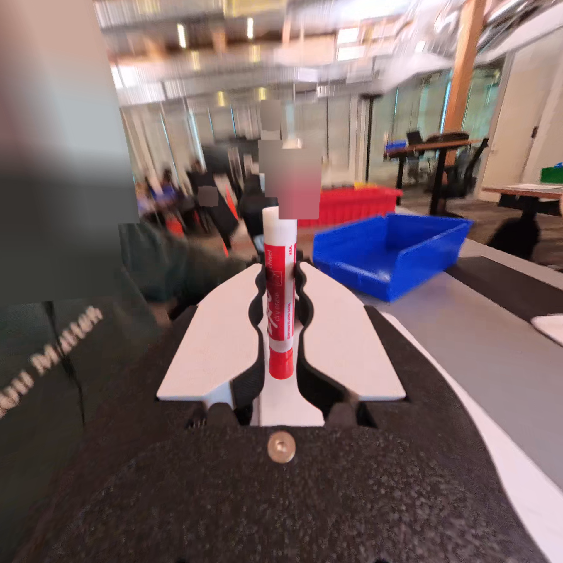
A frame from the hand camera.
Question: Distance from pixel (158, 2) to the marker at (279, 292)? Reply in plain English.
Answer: Around 419 cm.

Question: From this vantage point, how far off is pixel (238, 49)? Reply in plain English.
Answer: It's roughly 435 cm from the lens.

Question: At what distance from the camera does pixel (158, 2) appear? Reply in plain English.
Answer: It's roughly 261 cm from the lens.

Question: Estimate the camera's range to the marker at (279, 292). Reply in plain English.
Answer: Depth: 14 cm.

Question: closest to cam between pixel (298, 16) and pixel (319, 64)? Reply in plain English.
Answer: It's pixel (298, 16).

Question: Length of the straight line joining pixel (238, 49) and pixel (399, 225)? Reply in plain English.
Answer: It's about 564 cm.

